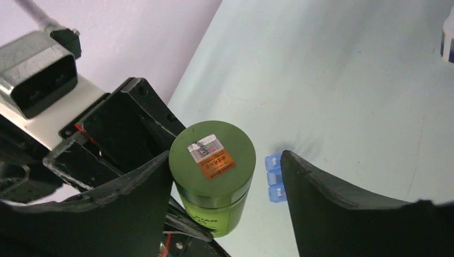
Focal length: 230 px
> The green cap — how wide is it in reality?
2 inches
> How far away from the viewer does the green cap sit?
5 inches
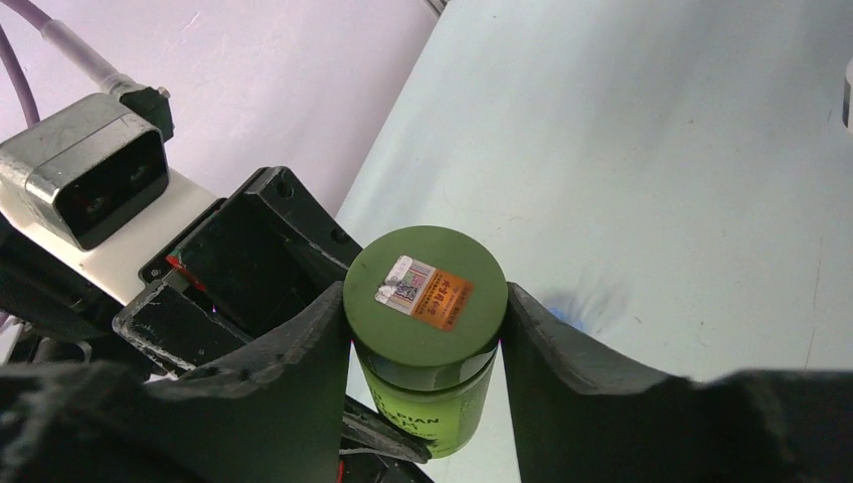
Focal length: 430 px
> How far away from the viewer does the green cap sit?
5 inches
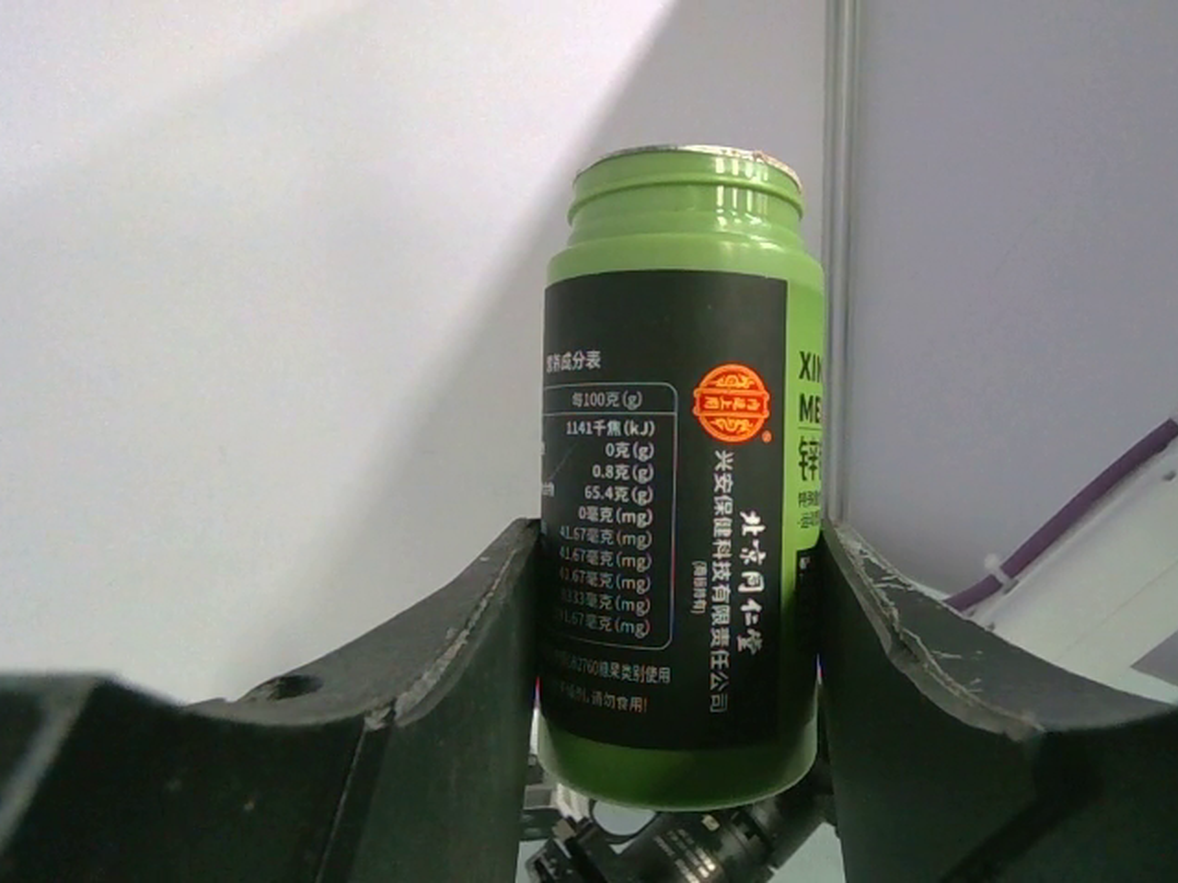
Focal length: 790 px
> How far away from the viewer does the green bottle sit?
5 inches
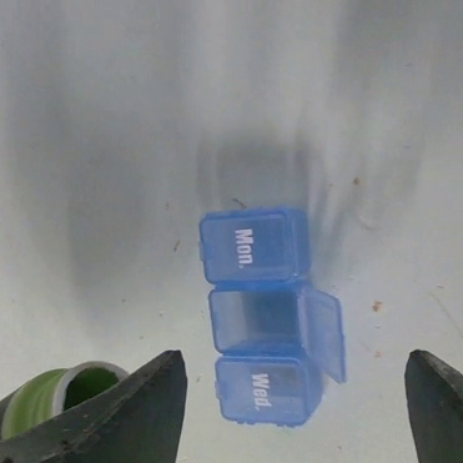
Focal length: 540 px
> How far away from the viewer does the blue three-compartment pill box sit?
9 inches
